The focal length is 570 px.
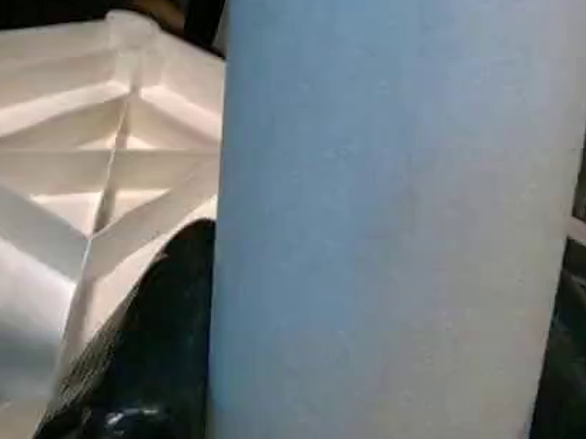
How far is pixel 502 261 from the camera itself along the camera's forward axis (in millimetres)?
69

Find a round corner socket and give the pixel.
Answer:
(134, 29)

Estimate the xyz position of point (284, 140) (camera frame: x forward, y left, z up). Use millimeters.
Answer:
(66, 1, 9)

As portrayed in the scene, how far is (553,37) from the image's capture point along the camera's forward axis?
64 millimetres

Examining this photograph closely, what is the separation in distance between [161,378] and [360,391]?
24 millimetres

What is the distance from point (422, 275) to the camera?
0.222 ft

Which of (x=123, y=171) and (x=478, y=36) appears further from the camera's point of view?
(x=123, y=171)

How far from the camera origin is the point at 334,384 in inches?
2.80

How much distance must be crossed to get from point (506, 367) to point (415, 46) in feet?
0.14

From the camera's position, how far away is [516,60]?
63 mm

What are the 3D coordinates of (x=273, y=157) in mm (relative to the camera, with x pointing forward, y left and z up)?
(67, 2, 7)

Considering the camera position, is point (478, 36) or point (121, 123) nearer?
point (478, 36)

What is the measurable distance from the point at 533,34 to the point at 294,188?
32mm

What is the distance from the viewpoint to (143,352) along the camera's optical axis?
7.0 centimetres

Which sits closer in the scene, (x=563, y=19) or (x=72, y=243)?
(x=563, y=19)

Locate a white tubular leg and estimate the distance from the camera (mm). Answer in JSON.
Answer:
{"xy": [412, 180], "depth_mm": 65}

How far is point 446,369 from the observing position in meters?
0.07

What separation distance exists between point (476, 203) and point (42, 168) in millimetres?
348

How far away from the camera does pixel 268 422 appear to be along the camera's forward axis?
0.243 ft
